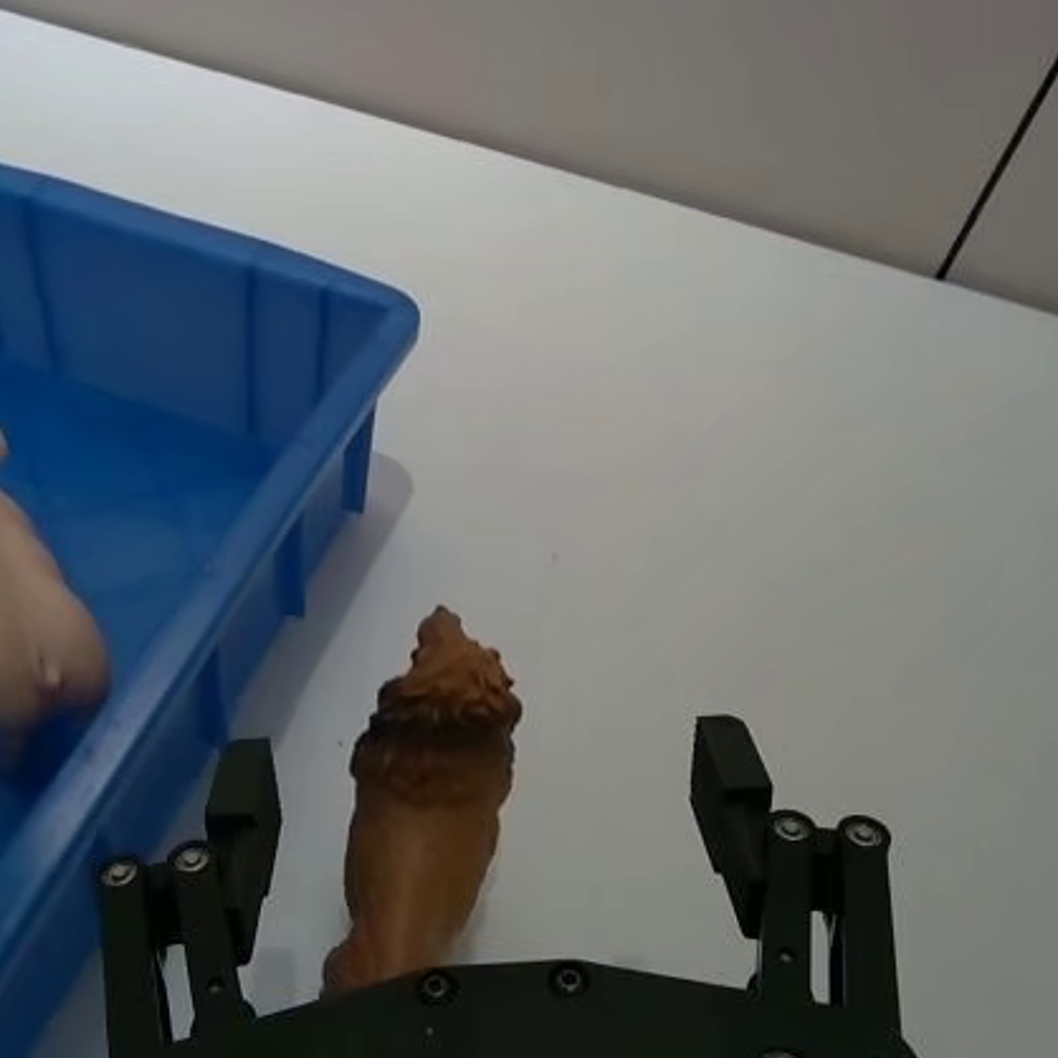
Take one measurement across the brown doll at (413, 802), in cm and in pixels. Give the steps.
Real span ≈ 2.9 cm
Opposite edges: (356, 795), (499, 813)
Apparent span = √((499 − 356)² + (813 − 795)²) = 144 px
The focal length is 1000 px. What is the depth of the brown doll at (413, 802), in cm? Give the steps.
Depth = focal length × real span / apparent span = 1000 × 2.9 / 144 = 20.1 cm
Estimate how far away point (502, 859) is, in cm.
25.1
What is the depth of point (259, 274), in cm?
29.1
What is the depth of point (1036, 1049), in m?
0.236
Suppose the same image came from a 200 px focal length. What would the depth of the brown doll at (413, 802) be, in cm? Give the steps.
Depth = focal length × real span / apparent span = 200 × 2.9 / 144 = 4.0 cm
